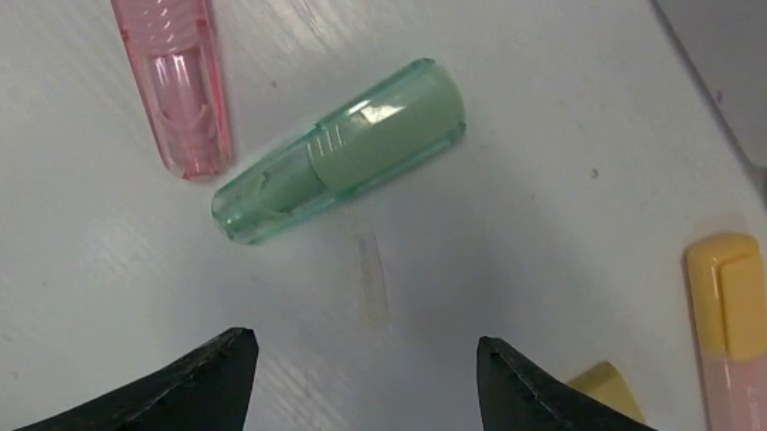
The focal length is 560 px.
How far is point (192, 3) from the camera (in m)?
0.153
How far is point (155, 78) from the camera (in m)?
0.159
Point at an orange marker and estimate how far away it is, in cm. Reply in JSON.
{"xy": [733, 346], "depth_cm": 20.0}
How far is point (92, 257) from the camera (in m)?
0.184
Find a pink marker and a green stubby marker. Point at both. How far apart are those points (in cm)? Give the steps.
Pink marker: pixel (166, 54), depth ≈ 15.6 cm
Green stubby marker: pixel (342, 153), depth ≈ 16.9 cm
Gap across the image ≈ 5.5 cm
Depth gap = 16.9 − 15.6 = 1.3 cm
Distance = √(gap across the image² + depth gap²) = √(5.5² + 1.3²) = 5.7 cm
